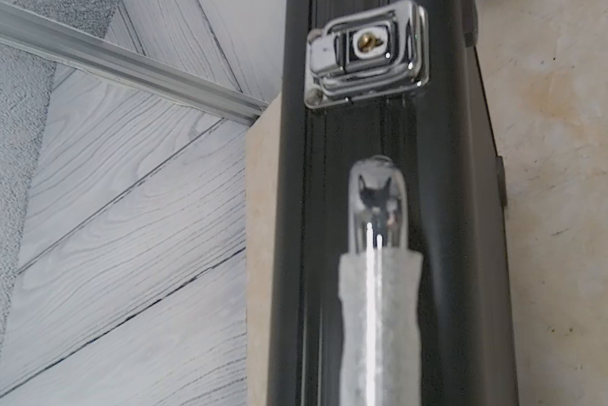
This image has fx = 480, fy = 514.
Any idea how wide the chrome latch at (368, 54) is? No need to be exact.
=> 4 centimeters.
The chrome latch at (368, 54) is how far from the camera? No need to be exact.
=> 14 centimeters.
